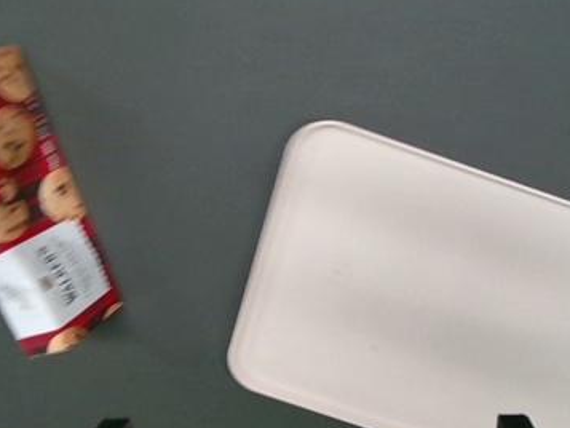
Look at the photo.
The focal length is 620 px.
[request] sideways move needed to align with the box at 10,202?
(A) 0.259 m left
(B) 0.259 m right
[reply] A
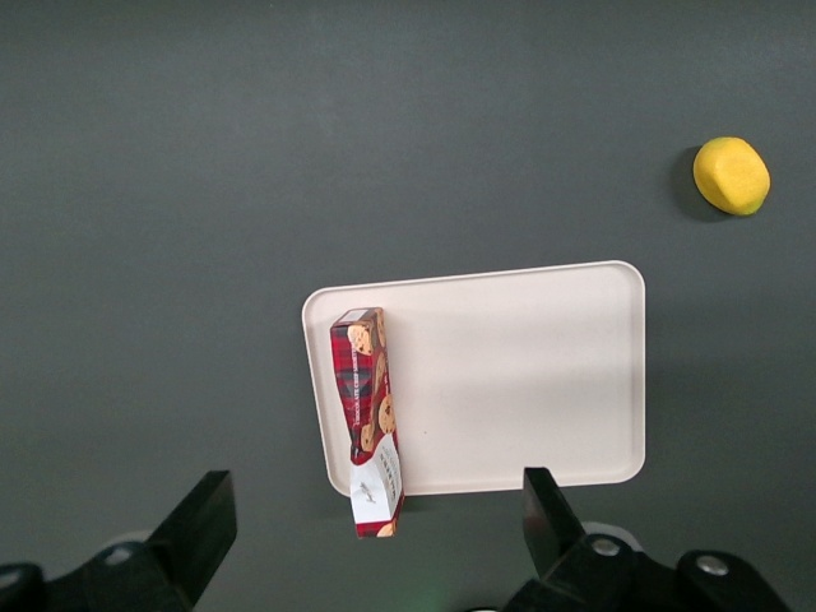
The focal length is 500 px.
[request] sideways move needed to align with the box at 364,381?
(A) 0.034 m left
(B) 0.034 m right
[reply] A
